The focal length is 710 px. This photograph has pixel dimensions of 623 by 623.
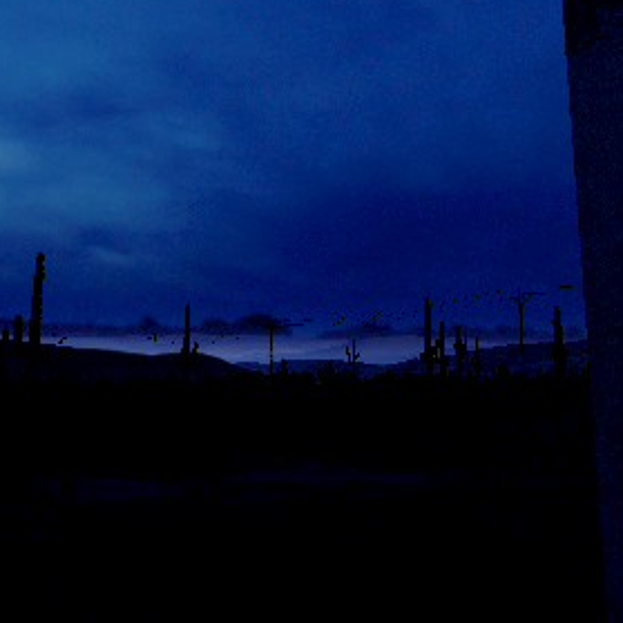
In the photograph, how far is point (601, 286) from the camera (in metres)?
2.45

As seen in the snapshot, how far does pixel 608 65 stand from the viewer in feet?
7.93

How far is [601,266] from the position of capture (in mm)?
2447

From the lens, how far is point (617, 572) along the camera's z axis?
2416 mm

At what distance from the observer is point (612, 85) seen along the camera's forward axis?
240 cm

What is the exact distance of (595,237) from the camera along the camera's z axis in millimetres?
2466

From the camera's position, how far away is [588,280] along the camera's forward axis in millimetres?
2491

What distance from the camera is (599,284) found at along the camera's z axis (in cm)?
245

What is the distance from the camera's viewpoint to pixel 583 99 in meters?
2.50
